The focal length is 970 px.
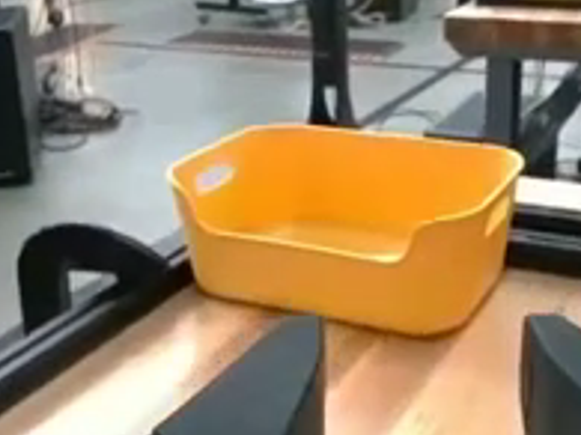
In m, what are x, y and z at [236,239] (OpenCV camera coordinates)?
(-0.031, 0.013, 0.582)

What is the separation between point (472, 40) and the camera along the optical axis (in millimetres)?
1684

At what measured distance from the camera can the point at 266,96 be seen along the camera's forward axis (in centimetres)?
466.2

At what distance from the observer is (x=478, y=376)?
0.51 m

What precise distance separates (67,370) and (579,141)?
2150mm

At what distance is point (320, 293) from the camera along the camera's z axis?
0.57m

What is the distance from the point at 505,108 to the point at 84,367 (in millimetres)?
1330

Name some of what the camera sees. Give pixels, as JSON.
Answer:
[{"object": "orange bin", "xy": [341, 224]}]

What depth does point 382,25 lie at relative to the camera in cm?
588.8

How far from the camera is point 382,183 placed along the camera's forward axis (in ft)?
2.20

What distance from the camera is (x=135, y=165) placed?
3833mm

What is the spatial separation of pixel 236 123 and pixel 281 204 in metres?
3.63

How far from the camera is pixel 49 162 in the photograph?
3875 mm

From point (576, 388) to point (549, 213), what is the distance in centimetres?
62.5

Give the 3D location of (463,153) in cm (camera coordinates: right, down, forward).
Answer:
(11.4, -4.2, 62.9)
